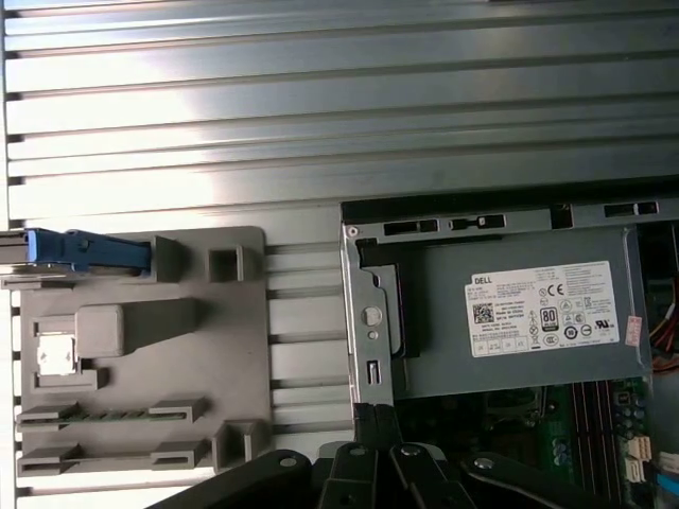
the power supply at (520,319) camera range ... 22 centimetres
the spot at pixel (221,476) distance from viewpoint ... 10 centimetres
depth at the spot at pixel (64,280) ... 36 centimetres
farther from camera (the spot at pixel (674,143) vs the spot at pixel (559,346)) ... The spot at pixel (674,143)
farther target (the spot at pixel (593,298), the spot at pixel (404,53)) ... The spot at pixel (404,53)
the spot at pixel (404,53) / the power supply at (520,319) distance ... 28 centimetres
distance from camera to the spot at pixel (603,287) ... 22 centimetres
